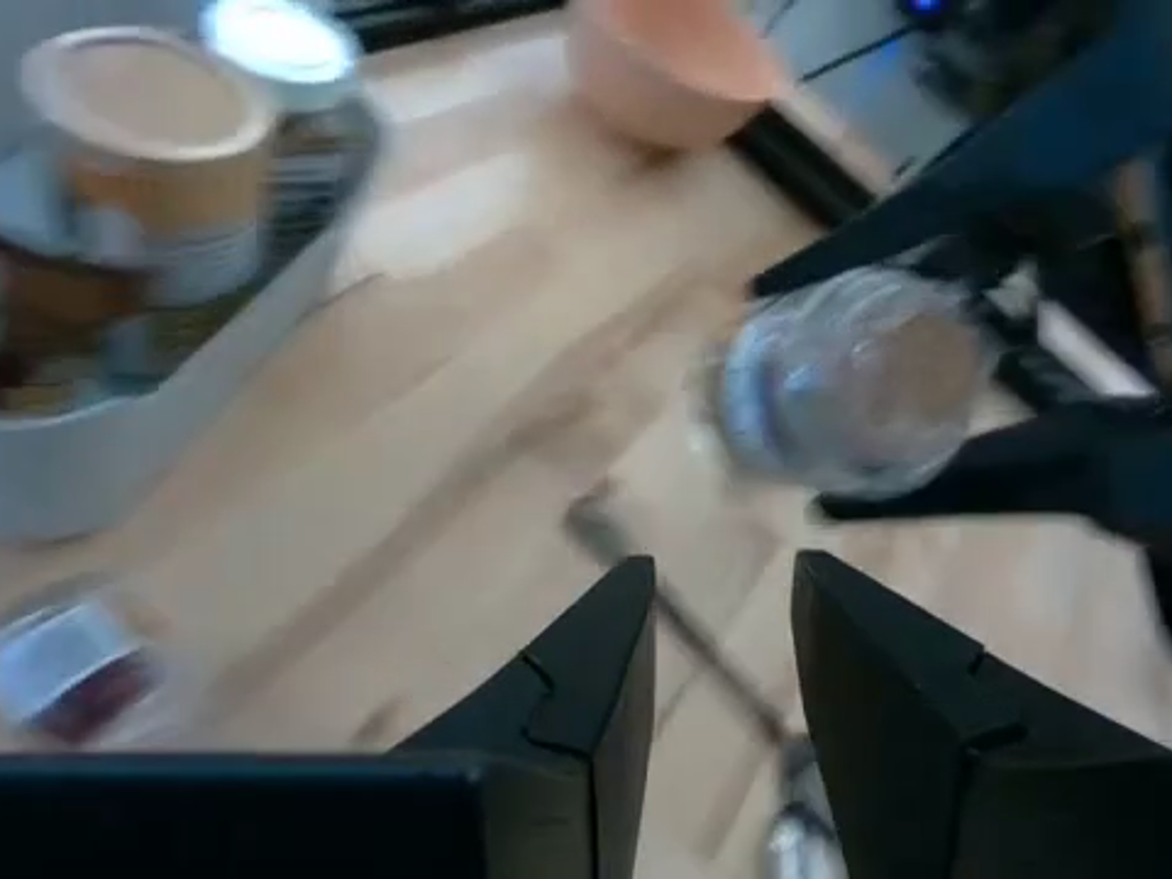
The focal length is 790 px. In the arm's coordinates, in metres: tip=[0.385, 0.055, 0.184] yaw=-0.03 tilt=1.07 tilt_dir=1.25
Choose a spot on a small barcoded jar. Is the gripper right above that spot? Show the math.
Small barcoded jar: pixel (79, 680)
Going straight down, the gripper lands at: (400, 844)
Gap right in the image ≈ -0.097 m
Gap up in the image ≈ 0.023 m
Image right, in the arm's axes = (cos(yaw), sin(yaw)) = (cos(-0.03), sin(-0.03)) = (1.000, -0.030)
Image up, in the arm's axes = (-sin(yaw), cos(yaw)) = (0.030, 1.000)
Move = gap right × image right + gap up × image up = -0.097 × (1.000, -0.030) + 0.023 × (0.030, 1.000) = (-0.096, 0.026) m
Goal = tip + move = (0.385, 0.055) + (-0.096, 0.026) = (0.289, 0.081) m
Distance to move = √((-0.096)² + 0.026²) = 0.099 m
Lined up (within 0.02 m)? 0.099 ≥ 0.02, so no
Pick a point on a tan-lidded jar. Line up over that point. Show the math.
Tan-lidded jar: pixel (155, 113)
Going straight down, the gripper lands at: (400, 844)
Gap right in the image ≈ -0.125 m
Gap up in the image ≈ 0.154 m
Image right, in the arm's axes = (cos(yaw), sin(yaw)) = (cos(-0.03), sin(-0.03)) = (1.000, -0.030)
Image up, in the arm's axes = (-sin(yaw), cos(yaw)) = (0.030, 1.000)
Move = gap right × image right + gap up × image up = -0.125 × (1.000, -0.030) + 0.154 × (0.030, 1.000) = (-0.120, 0.158) m
Goal = tip + move = (0.385, 0.055) + (-0.120, 0.158) = (0.265, 0.213) m
Distance to move = √((-0.120)² + 0.158²) = 0.198 m
Lined up before the move (within 0.02 m)? 0.198 ≥ 0.02, so no
